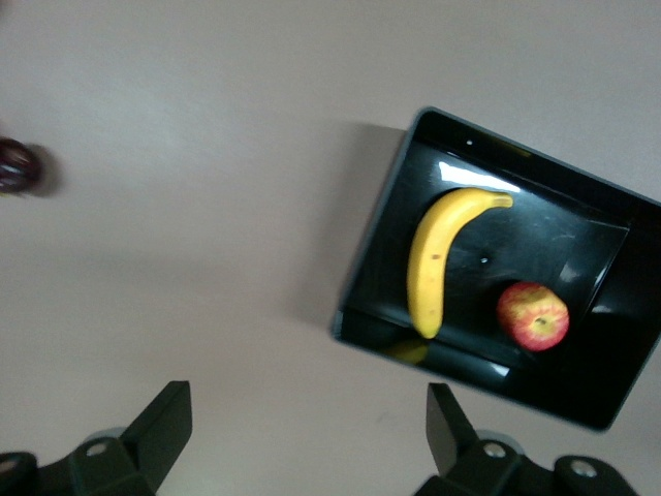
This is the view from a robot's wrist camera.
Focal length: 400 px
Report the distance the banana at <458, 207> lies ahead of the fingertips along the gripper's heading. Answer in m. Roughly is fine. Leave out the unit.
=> 0.28
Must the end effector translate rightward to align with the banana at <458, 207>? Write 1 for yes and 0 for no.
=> 1
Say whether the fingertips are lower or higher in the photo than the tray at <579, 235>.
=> lower
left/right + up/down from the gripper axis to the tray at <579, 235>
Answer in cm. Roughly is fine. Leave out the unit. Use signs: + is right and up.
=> (+31, +6)
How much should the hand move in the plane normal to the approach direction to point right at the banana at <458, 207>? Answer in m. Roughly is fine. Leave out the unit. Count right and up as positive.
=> (+0.14, +0.09)
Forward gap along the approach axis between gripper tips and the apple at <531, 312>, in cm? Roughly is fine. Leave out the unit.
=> 26
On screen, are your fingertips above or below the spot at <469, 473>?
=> above
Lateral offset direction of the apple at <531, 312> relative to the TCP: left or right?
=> right
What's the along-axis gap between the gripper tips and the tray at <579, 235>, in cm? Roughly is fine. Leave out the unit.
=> 32
